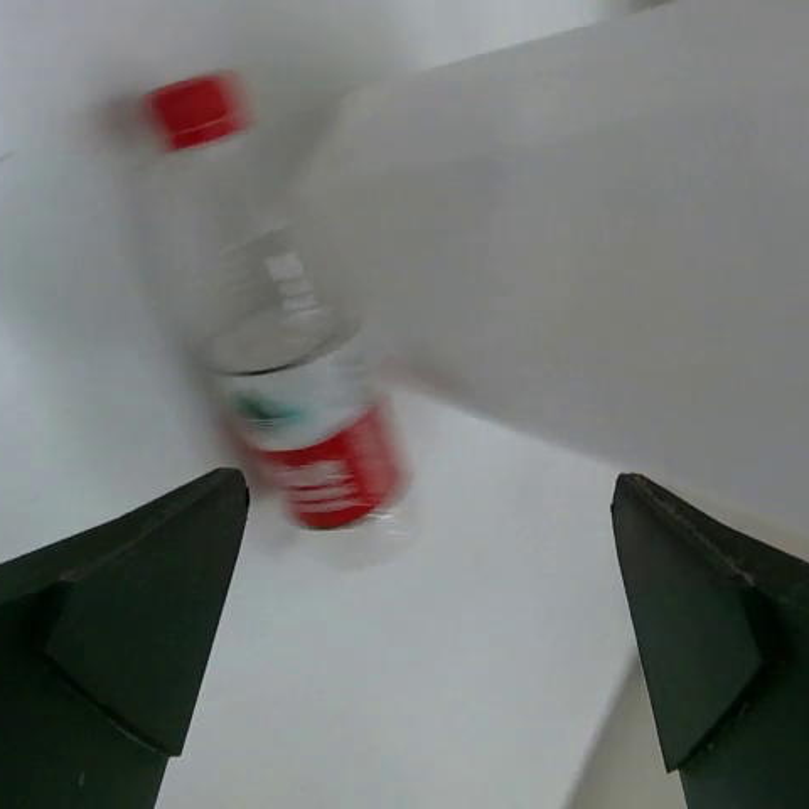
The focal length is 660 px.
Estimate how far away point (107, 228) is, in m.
0.249
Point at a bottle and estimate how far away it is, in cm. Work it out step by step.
Pixel: (280, 353)
Opposite edges: (155, 92), (384, 556)
Size in the image = sqrt((384 - 155)^2 + (556 - 92)^2) = 517 px
Real size ≈ 22.2 cm
Distance from the camera = focal length * real size / size in the image = 660 * 22.2 / 517 = 28.3 cm
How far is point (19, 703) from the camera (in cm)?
7.5
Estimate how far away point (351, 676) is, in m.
0.427
